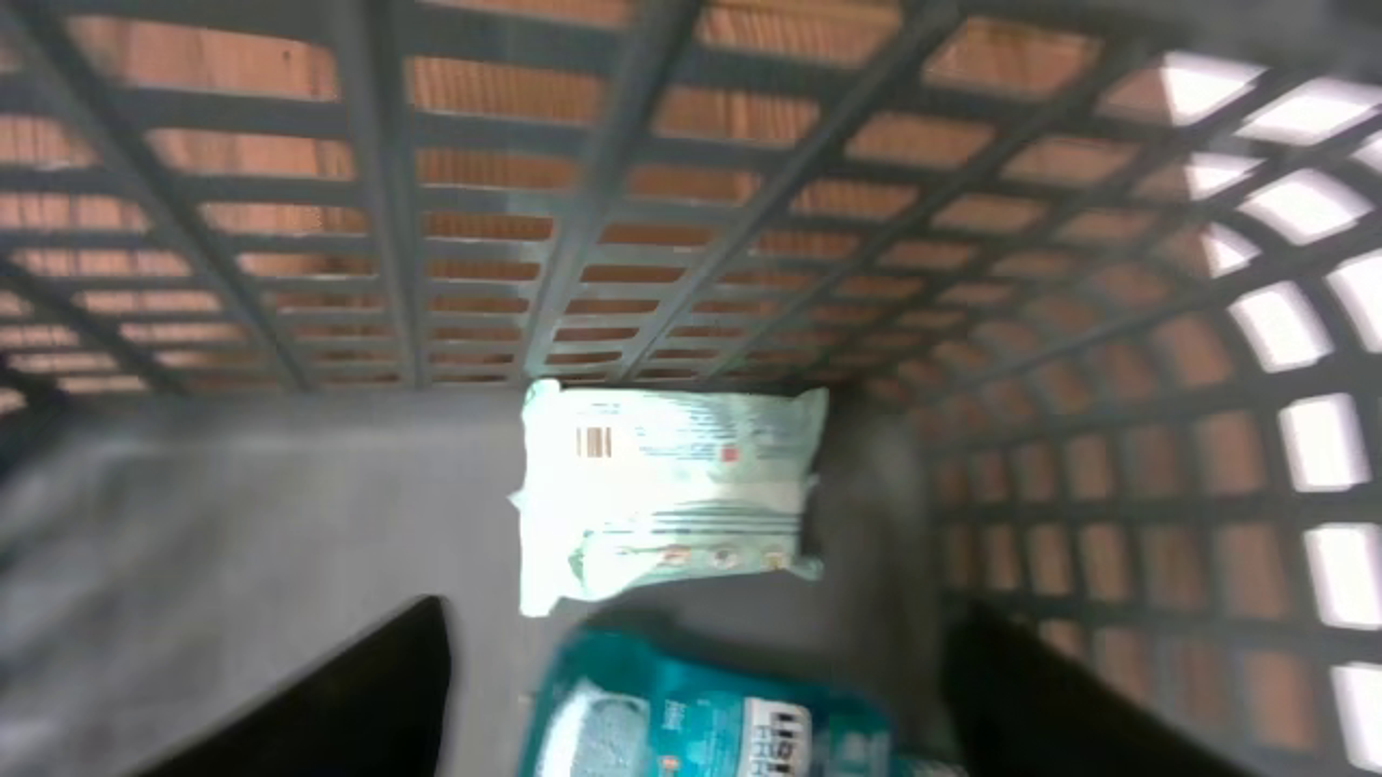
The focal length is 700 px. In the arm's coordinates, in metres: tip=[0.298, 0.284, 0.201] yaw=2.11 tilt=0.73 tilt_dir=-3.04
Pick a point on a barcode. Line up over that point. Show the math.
Barcode: pixel (592, 434)
Spot straight below the gripper: (521, 569)
Offset right in the image ≈ 0.021 m
Offset up in the image ≈ 0.049 m
Image right, in the arm's axes = (cos(yaw), sin(yaw)) = (cos(2.11), sin(2.11)) = (-0.513, 0.858)
Image up, in the arm's axes = (-sin(yaw), cos(yaw)) = (-0.858, -0.513)
Move = offset right × image right + offset up × image up = 0.021 × (-0.513, 0.858) + 0.049 × (-0.858, -0.513) = (-0.053, -0.007) m
Goal = tip + move = (0.298, 0.284) + (-0.053, -0.007) = (0.245, 0.277) m
Distance to move = √((-0.053)² + (-0.007)²) = 0.053 m
Lined up to begin with (within 0.02 m)? 0.053 ≥ 0.02, so no
